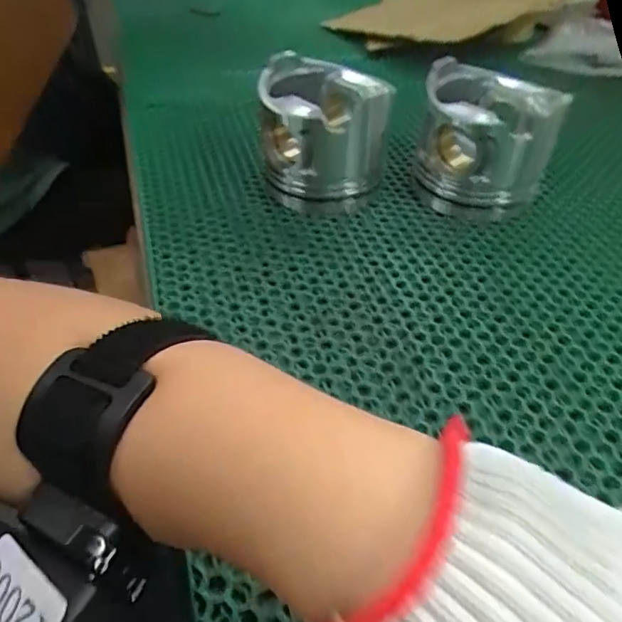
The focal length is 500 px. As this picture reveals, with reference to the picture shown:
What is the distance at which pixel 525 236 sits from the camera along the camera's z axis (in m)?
0.42

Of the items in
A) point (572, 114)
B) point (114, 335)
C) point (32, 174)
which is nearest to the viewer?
point (114, 335)

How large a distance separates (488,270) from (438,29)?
0.74 meters

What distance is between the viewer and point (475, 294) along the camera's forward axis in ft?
1.21

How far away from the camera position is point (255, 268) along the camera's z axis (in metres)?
0.39

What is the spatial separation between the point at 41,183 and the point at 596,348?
2.838ft

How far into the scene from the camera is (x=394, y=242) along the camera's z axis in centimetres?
41.5

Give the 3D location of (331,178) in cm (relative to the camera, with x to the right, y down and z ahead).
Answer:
(1.8, -11.5, 43.3)

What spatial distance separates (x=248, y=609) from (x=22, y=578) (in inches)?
4.88

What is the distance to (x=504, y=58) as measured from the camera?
772 mm

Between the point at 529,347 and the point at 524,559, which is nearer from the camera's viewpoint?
the point at 524,559

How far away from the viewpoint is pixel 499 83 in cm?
44.5

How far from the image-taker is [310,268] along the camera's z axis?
0.39 meters

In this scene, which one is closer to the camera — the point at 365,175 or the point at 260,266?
the point at 260,266

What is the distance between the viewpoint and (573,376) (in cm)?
31.7

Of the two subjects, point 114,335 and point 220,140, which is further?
point 220,140

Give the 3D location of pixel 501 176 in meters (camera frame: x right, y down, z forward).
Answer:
(0.160, -0.113, 0.417)

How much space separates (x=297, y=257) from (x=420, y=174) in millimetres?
148

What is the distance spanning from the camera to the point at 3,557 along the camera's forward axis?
0.448 ft

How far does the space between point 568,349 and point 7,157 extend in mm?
876

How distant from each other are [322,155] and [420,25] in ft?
2.04

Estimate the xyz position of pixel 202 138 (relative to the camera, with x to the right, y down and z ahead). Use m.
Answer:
(-0.181, -0.289, 0.832)

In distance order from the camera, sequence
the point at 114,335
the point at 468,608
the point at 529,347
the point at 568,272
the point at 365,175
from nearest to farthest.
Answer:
the point at 468,608 → the point at 114,335 → the point at 529,347 → the point at 568,272 → the point at 365,175
